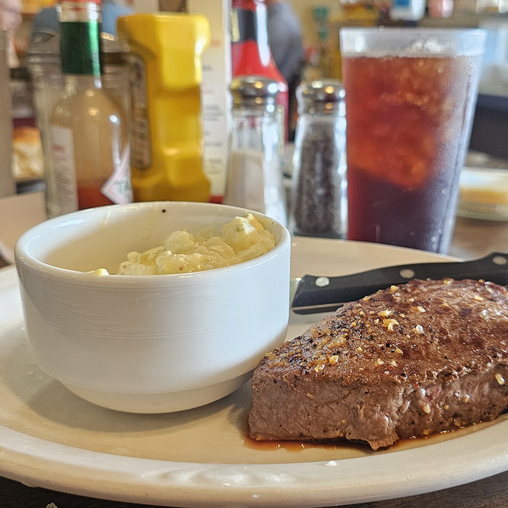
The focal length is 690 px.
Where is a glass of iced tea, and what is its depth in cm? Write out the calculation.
Location: (407, 130)
Edges: (400, 243), (414, 29)
Size in the image = √((414 − 400)² + (243 − 29)²) = 214 px
True size ≈ 13.3 cm
Depth = focal length × true size / size in the image = 690 × 13.3 / 214 = 42.9 cm
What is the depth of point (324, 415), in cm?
25.6
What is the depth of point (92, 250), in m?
0.318
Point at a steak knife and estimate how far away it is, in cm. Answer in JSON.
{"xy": [401, 274], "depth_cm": 34.6}
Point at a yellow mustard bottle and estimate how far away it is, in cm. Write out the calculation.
Location: (166, 105)
Edges: (160, 13), (169, 198)
Size in the image = √((169 − 160)² + (198 − 13)²) = 185 px
True size ≈ 12.1 cm
Depth = focal length × true size / size in the image = 690 × 12.1 / 185 = 45.1 cm
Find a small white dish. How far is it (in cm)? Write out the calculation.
Location: (147, 309)
Edges: (22, 293), (285, 323)
Size in the image = √((285 − 22)² + (323 − 293)²) = 265 px
True size ≈ 9.9 cm
Depth = focal length × true size / size in the image = 690 × 9.9 / 265 = 25.8 cm
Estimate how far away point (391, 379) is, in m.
0.251
